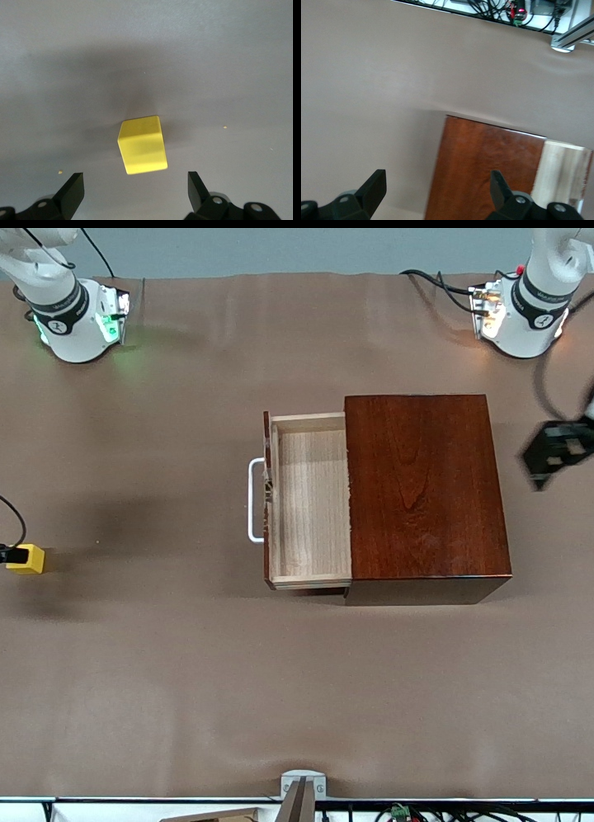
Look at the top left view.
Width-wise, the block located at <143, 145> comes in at 4.9 cm.
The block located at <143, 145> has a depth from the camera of 19.5 cm.
